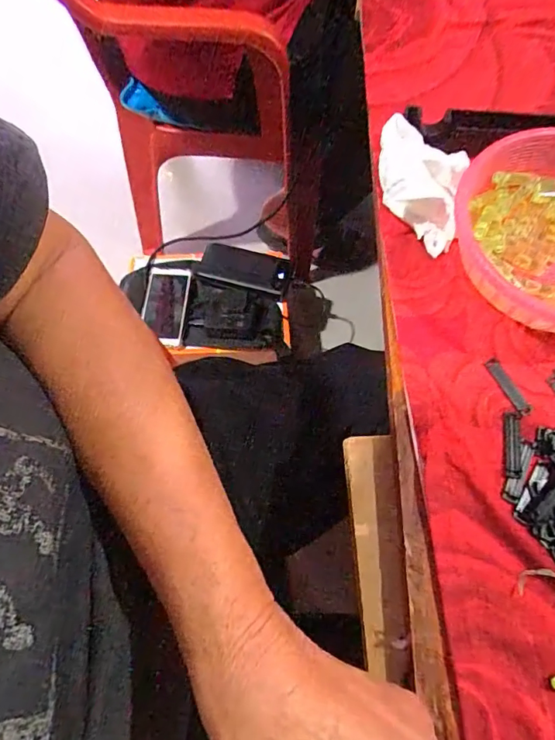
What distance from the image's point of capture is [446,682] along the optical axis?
26.7 cm

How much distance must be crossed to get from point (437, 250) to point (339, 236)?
0.558 meters

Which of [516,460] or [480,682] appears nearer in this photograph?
[480,682]

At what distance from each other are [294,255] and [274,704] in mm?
858

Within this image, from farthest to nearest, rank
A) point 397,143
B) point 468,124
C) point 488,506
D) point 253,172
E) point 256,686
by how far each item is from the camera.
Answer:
point 253,172 → point 468,124 → point 397,143 → point 488,506 → point 256,686

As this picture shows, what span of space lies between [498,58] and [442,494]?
1.451 feet

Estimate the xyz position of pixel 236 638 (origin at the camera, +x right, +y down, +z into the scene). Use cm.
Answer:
(-1.6, 10.3, 17.8)

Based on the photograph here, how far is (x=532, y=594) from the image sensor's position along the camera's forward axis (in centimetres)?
28.5

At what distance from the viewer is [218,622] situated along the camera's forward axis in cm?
17.9

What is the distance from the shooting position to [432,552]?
0.983 ft

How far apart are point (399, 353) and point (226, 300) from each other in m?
0.458

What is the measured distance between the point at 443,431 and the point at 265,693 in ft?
0.684

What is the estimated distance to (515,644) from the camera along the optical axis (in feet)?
0.907

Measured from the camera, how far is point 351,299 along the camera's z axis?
3.137 ft

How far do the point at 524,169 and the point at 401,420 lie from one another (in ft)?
0.763

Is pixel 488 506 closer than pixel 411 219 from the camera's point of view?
Yes

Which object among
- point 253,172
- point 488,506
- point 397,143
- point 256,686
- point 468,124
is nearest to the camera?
point 256,686

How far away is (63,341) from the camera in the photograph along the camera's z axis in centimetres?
22.7

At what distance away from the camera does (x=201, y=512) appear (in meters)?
0.203

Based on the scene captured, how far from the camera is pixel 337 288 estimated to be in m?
0.952

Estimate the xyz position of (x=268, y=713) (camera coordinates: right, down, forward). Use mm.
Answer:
(-3, 122, 164)

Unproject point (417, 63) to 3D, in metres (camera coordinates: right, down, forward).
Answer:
(0.145, -0.317, 0.479)

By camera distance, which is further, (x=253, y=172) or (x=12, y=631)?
(x=253, y=172)
